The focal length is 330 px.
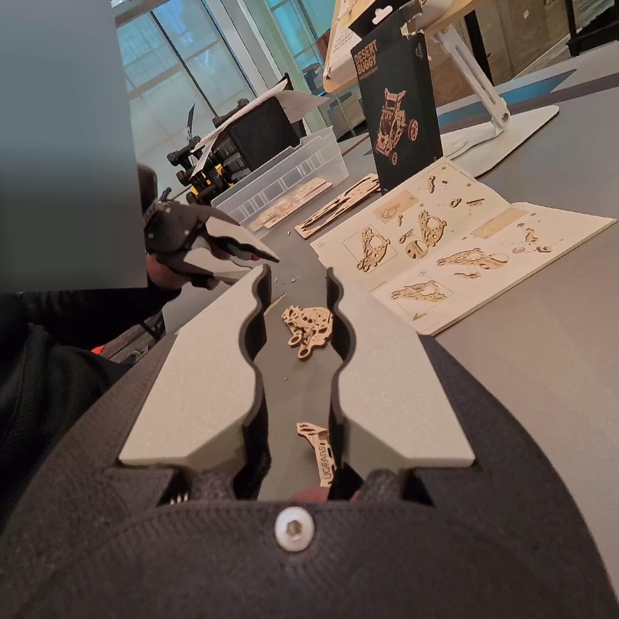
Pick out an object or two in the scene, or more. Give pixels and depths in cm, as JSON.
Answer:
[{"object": "booklet", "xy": [460, 242], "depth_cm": 28.9}, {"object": "table", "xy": [545, 417], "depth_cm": 15.4}]

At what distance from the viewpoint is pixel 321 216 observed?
56.8cm

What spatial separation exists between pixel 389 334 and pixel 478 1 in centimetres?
35.7

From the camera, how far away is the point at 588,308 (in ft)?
0.60

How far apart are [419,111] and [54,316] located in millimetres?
494

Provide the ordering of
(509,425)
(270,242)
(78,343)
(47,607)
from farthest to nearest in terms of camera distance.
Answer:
(270,242) → (78,343) → (509,425) → (47,607)

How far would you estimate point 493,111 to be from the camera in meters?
0.40

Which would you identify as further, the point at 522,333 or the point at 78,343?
the point at 78,343

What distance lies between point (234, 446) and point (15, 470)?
0.885 ft

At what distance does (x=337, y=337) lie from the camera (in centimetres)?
10.9

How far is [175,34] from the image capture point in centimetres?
446.3

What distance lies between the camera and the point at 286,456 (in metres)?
0.21

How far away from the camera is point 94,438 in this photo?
65mm

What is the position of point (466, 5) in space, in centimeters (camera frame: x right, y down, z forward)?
(13.8, -26.9, 28.9)

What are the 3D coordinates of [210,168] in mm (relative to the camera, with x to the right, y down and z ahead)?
(-420, -595, 1365)

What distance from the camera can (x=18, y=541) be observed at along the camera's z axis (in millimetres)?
51

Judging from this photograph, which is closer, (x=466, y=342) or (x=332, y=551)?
(x=332, y=551)
